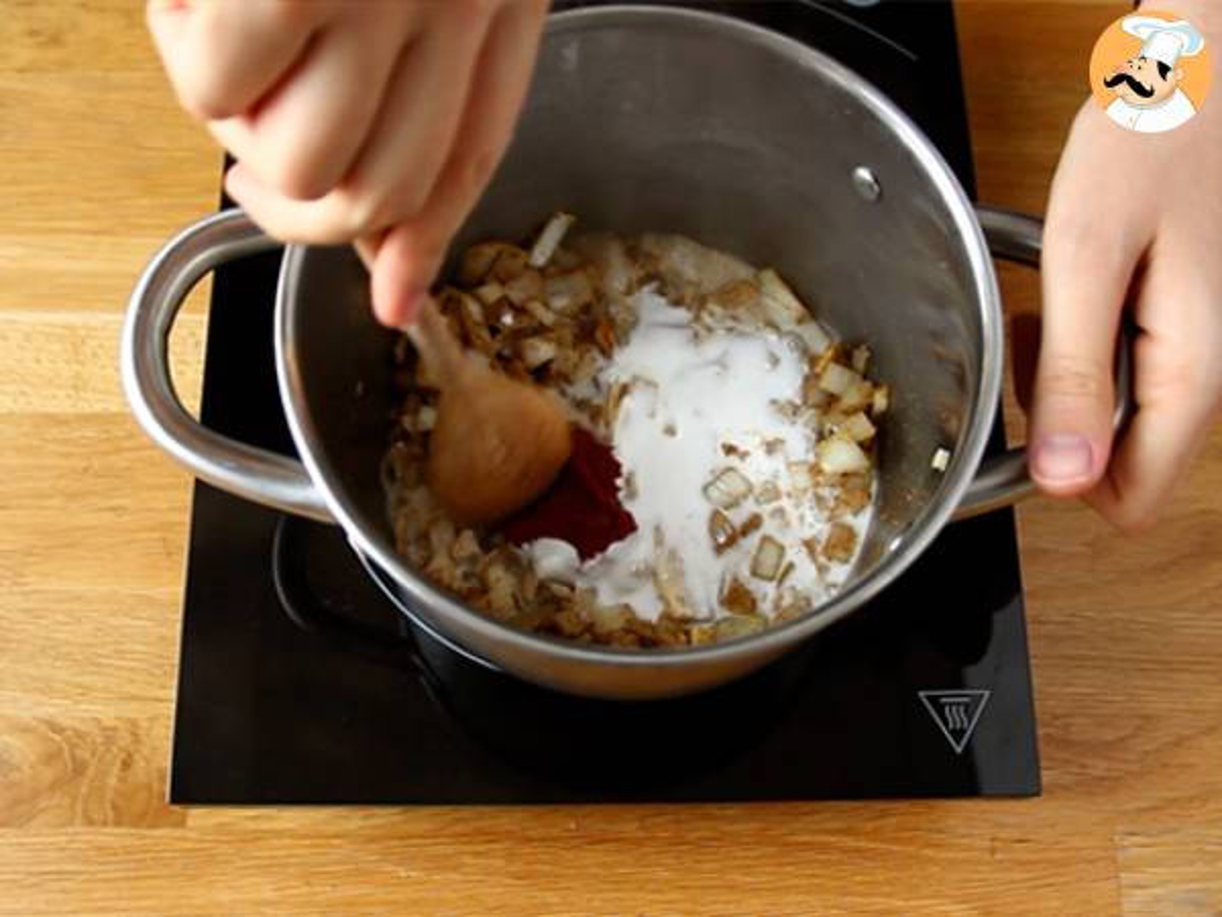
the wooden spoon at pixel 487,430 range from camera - 64.1 centimetres
